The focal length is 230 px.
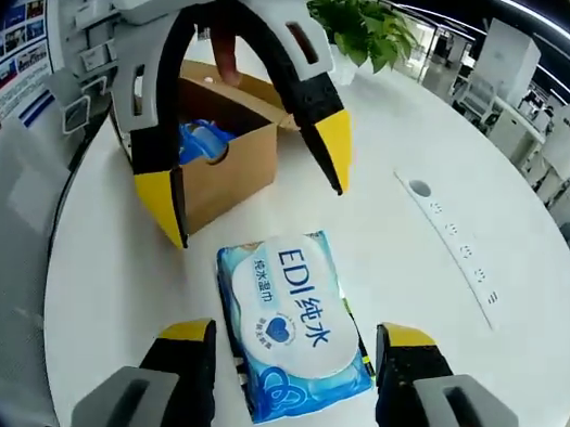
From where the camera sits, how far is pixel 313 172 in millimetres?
324

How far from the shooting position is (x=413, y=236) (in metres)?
0.265

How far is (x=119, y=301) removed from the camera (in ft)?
0.611

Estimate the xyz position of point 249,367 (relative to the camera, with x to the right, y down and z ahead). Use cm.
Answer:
(-2.4, 9.9, 12.2)

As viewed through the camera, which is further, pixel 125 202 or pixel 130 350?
pixel 125 202

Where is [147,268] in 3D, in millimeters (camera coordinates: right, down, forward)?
(-152, 59, 215)

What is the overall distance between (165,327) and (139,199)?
182mm

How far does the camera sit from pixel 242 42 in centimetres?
102.1

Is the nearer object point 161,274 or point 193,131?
point 161,274

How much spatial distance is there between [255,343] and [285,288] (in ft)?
0.139

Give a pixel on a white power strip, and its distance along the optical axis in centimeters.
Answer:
[458,243], 26.3 centimeters

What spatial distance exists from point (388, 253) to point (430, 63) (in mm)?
6144

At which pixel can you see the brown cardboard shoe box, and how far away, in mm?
(225, 151), 214 mm

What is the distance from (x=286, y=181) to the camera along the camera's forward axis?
309 millimetres

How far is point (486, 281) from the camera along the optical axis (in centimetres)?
22.3

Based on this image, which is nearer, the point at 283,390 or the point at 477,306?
the point at 283,390

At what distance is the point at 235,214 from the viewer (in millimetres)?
269

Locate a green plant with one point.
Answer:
(366, 26)

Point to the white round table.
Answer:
(502,157)

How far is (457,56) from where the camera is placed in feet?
10.714

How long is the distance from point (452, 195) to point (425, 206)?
0.289 ft
